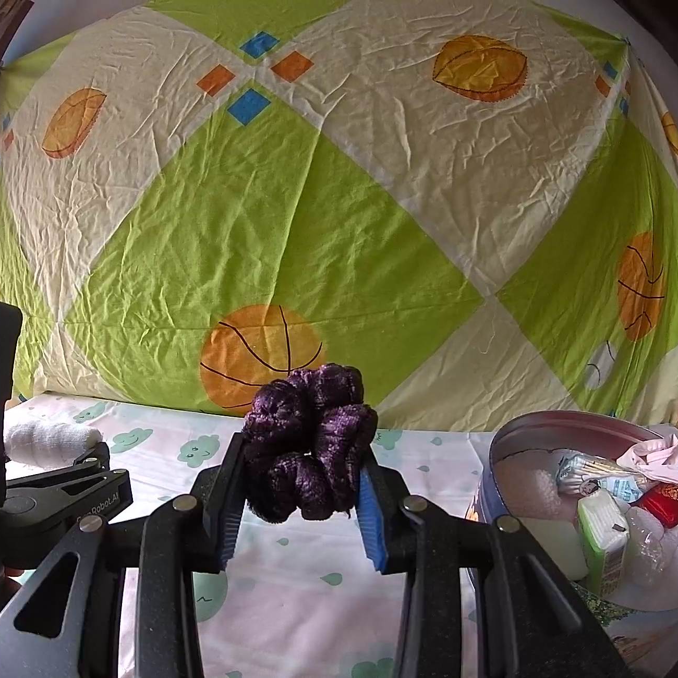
- Confirm or deny: the dark purple velvet scrunchie is wider than 0.034 metres. (Y/N)
- Y.
- Which is the more faraway one, the dark purple velvet scrunchie or the round metal tin? Tell me briefly.
- Looks like the round metal tin.
- How far is the dark purple velvet scrunchie at column 312, row 441 from the round metal tin at column 554, row 425 (m)? Tell me briefly.
- I'd say 0.311 metres.
